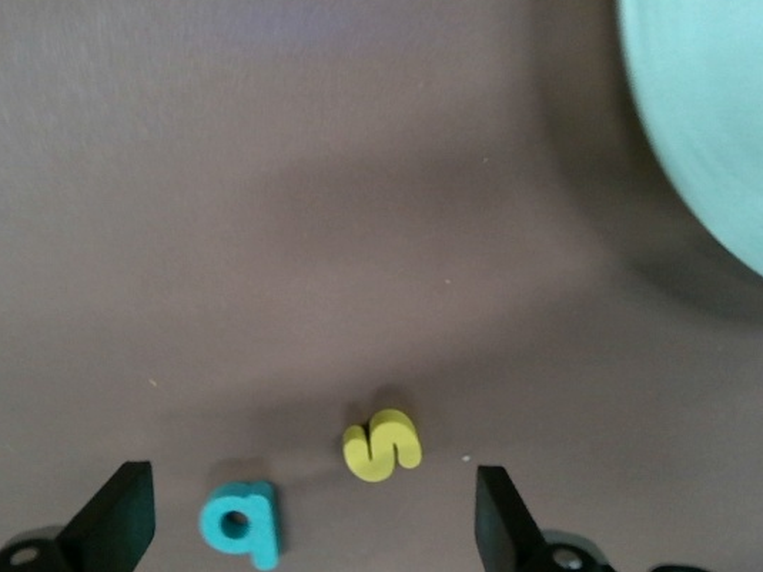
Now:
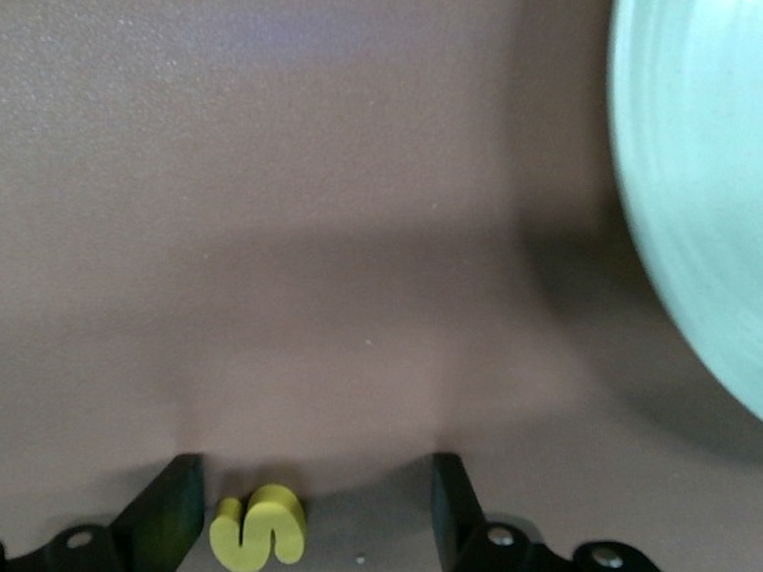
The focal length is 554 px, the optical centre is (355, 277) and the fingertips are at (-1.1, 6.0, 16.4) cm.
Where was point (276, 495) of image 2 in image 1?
[392, 416]
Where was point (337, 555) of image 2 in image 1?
[448, 455]
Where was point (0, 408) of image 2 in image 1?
[161, 385]
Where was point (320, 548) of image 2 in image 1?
[434, 451]
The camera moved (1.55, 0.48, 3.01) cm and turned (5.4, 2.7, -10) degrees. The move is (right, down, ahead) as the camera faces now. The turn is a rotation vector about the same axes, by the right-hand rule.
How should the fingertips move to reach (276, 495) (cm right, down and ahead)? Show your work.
In image 1: (392, 416)
Lens distortion: small
Corrected for the turn = (392, 416) rotated by (-5.4, -2.7, 10) degrees = (337, 475)
Parallax in x = 337 − 276 = 61 px
Pixels from centre = 337 − 355 = -18 px
Depth = (focal length × move right − pixels from centre × move ahead) ÷ parallax = (554 × 1.55 − (-18) × 3.01) ÷ 61 = (858.7 − (-54.18)) ÷ 61 = 912.88 ÷ 61 = 15.0 cm
Right of the camera = (x − centre x) × depth ÷ focal length = (276 − 355) × 15.0 ÷ 554 = -2.1 cm
Down from the camera = (y − centre y) × depth ÷ focal length = (495 − 277) × 15.0 ÷ 554 = 5.9 cm
From the fingertips = (right, down, depth) − fingertips = (-2.1, 5.9, 15.0) − (-1.1, 6.0, 16.4) = (-1.0, -0.1, -1.4) cm
Between the fingers? yes
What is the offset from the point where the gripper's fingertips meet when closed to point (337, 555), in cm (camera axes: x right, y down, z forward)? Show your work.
In image 1: (448, 455)
Lens distortion: small
Corrected for the turn = (448, 455) rotated by (-5.4, -2.7, 10) degrees = (387, 525)
Parallax in x = 387 − 337 = 50 px
Pixels from centre = 387 − 355 = 32 px
Depth = (focal length × move right − pixels from centre × move ahead) ÷ parallax = (554 × 1.55 − 32 × 3.01) ÷ 50 = (858.7 − 96.32) ÷ 50 = 762.38 ÷ 50 = 15.2 cm
Right of the camera = (x − centre x) × depth ÷ focal length = (337 − 355) × 15.2 ÷ 554 = -0.5 cm
Down from the camera = (y − centre y) × depth ÷ focal length = (555 − 277) × 15.2 ÷ 554 = 7.6 cm
From the fingertips = (right, down, depth) − fingertips = (-0.5, 7.6, 15.2) − (-1.1, 6.0, 16.4) = (0.6, 1.6, -1.2) cm
Between the fingers? maybe
